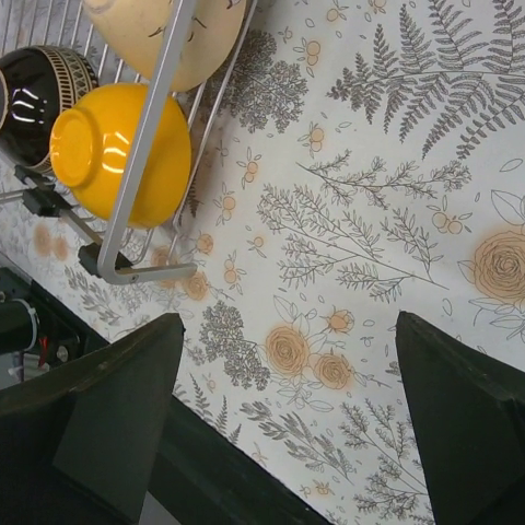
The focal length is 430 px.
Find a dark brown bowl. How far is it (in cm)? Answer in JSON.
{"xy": [35, 82], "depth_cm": 33.0}
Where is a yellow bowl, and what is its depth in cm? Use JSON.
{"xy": [91, 141], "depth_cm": 27.6}
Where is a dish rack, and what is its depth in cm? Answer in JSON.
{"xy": [101, 257], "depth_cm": 29.5}
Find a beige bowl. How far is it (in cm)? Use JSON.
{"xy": [132, 24], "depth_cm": 25.1}
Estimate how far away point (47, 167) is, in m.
0.36
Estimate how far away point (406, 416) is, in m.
0.29
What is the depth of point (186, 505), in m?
0.42
